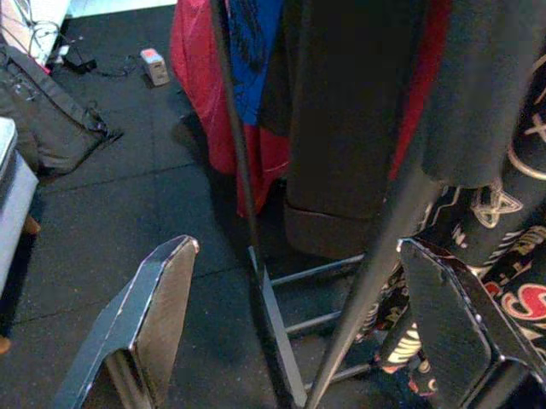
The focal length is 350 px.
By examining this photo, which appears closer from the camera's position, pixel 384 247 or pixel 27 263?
pixel 384 247

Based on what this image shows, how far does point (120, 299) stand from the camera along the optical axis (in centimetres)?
7.7

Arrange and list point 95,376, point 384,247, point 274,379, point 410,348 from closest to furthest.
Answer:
point 95,376
point 384,247
point 410,348
point 274,379

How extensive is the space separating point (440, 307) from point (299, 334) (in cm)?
76.6

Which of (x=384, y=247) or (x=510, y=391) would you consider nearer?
(x=510, y=391)

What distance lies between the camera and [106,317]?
0.241 ft

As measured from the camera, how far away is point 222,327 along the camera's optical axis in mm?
818

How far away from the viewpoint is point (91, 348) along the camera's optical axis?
0.067 metres

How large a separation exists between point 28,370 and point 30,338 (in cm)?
7.6

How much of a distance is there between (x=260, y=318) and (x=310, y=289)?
0.145 meters

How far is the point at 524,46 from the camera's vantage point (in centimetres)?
8.1

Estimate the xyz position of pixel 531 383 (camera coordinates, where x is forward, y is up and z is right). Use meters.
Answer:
(0.063, -0.034, 0.048)

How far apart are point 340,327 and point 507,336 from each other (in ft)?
0.686

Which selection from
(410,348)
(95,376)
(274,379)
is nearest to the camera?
(95,376)

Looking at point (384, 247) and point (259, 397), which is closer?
point (384, 247)

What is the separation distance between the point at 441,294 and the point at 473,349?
0.65 inches

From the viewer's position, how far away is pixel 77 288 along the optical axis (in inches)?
34.81

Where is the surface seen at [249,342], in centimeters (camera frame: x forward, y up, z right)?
(79.5, -32.5, -5.6)

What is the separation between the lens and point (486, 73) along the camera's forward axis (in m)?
0.084

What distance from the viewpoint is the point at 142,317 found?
72mm

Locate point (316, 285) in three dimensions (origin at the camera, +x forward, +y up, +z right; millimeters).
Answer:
(880, -211, 108)

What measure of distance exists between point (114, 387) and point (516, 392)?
0.251 feet

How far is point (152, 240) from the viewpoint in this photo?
97.4cm
